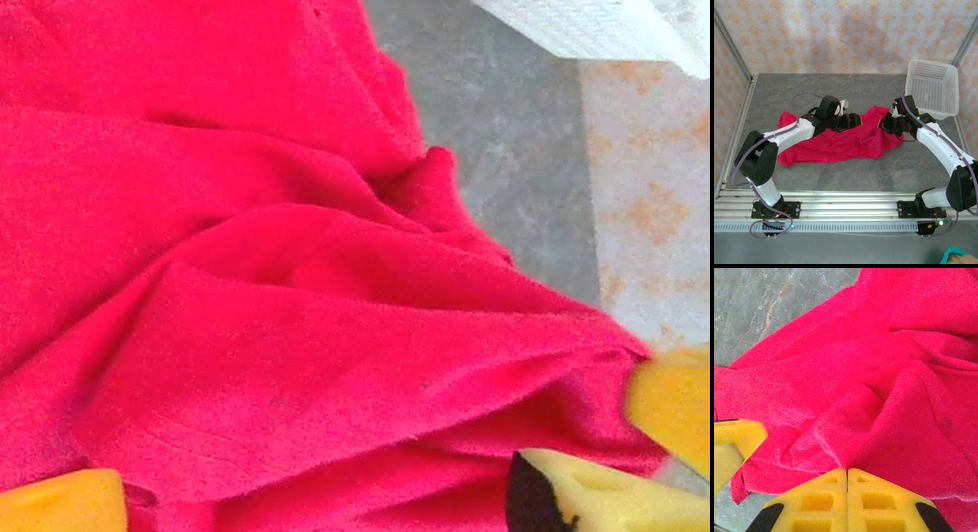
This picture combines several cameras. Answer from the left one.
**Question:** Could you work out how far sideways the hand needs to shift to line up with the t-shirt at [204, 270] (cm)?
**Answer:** left 3.4 cm

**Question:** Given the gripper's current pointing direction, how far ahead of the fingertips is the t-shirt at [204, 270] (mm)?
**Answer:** 100 mm

